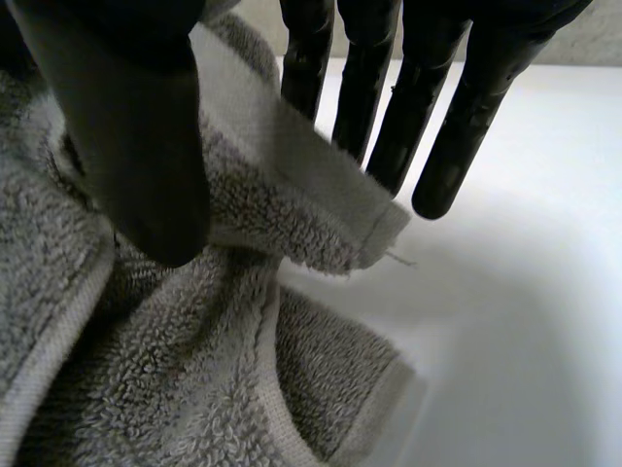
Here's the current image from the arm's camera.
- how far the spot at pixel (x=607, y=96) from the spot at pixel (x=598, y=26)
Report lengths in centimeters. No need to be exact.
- about 18cm
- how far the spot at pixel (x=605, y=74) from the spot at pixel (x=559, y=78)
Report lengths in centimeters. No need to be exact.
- about 6cm
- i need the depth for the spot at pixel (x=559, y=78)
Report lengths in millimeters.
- about 462mm
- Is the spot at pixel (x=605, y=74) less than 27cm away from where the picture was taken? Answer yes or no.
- no
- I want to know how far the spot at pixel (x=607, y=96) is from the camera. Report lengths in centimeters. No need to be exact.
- about 38cm
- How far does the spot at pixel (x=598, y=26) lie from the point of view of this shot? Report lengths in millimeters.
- about 491mm
